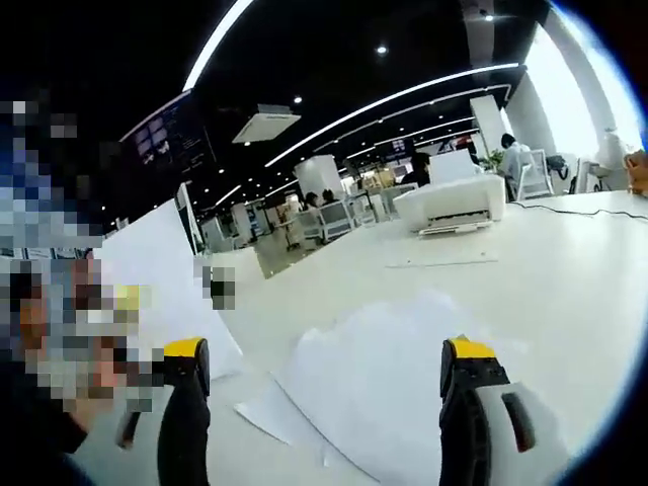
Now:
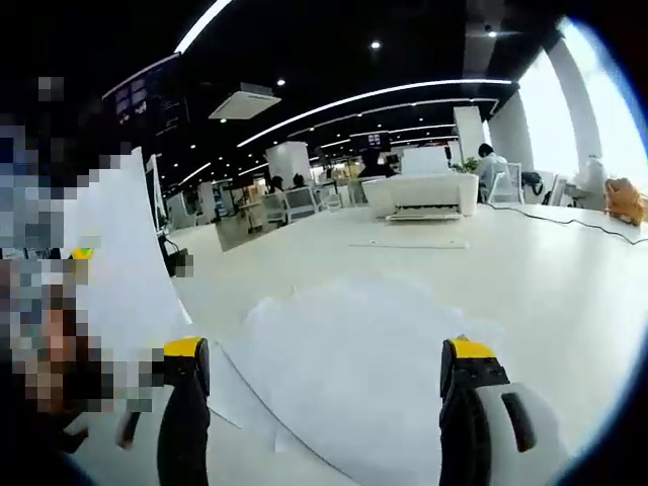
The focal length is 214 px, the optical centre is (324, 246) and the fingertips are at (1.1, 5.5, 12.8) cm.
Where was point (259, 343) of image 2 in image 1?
[307, 372]
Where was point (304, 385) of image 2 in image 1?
[346, 408]
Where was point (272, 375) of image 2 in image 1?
[319, 397]
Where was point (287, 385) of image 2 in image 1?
[332, 405]
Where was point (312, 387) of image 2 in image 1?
[353, 410]
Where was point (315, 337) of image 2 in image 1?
[356, 365]
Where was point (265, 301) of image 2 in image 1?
[311, 330]
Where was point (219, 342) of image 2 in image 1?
[270, 372]
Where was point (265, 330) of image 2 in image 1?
[313, 359]
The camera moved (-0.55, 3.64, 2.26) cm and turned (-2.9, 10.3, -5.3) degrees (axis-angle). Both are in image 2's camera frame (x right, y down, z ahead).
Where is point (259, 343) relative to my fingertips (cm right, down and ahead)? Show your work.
Same point in image 1: (307, 372)
Lens distortion: too large to triangulate
Depth by eye ≈ 23.4 cm
Right of the camera ≈ -7.9 cm
Down from the camera ≈ 12.0 cm
From the fingertips = (right, down, depth) - fingertips = (-7.9, 12.0, 23.4) - (1.1, 5.5, 12.8) = (-9.0, 6.5, 10.6) cm
Between the fingers? no
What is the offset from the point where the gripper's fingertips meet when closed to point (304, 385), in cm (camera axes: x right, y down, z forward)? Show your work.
Same point in image 1: (346, 408)
Lens distortion: too large to triangulate
Depth by eye ≈ 16.8 cm
Right of the camera ≈ -1.9 cm
Down from the camera ≈ 13.0 cm
From the fingertips = (right, down, depth) - fingertips = (-1.9, 13.0, 16.8) - (1.1, 5.5, 12.8) = (-3.0, 7.5, 4.0) cm
Between the fingers? no
